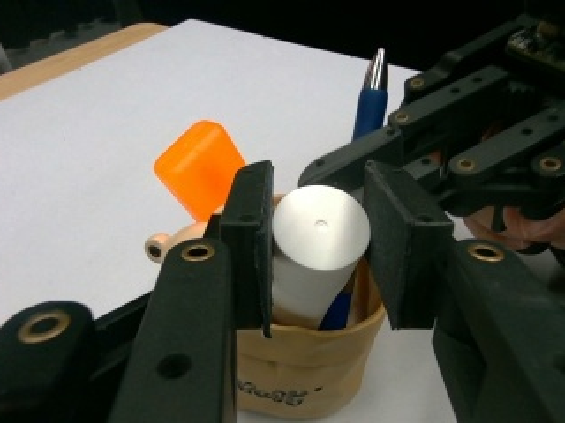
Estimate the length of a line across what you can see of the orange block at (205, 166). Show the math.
Physical size ~ 2.6 cm
Edge pixels: (173, 195), (234, 141)
Size in pixels = sqrt((234 - 173)**2 + (195 - 141)**2) = 81 px
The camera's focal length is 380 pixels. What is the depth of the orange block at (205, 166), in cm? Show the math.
Depth = focal length * physical size / size in pixels = 380 * 2.6 / 81 = 12.2 cm
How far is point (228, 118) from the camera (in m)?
0.360
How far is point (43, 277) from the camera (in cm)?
22.4
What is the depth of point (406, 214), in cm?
7.9
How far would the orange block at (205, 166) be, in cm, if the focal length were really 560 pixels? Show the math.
Depth = focal length * physical size / size in pixels = 560 * 2.6 / 81 = 18.0 cm
